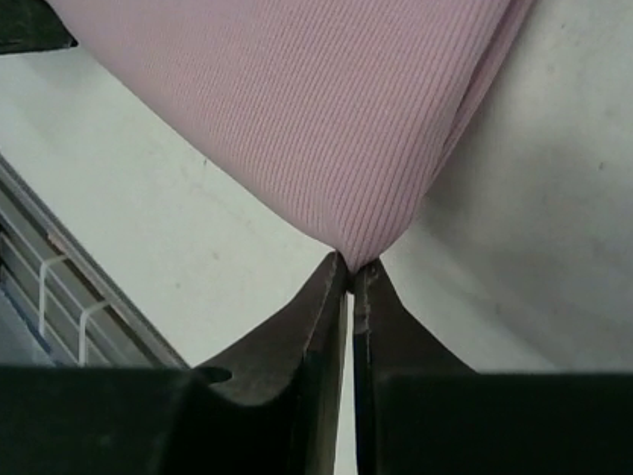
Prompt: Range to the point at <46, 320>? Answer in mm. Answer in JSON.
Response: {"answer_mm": 412}

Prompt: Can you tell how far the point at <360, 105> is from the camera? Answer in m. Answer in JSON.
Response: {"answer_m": 0.142}

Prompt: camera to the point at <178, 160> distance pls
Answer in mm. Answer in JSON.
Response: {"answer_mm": 249}

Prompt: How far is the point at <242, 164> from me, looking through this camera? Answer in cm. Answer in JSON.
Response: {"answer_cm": 16.3}

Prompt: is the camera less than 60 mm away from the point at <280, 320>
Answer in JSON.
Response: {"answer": false}

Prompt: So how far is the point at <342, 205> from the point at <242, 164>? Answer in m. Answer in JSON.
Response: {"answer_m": 0.037}

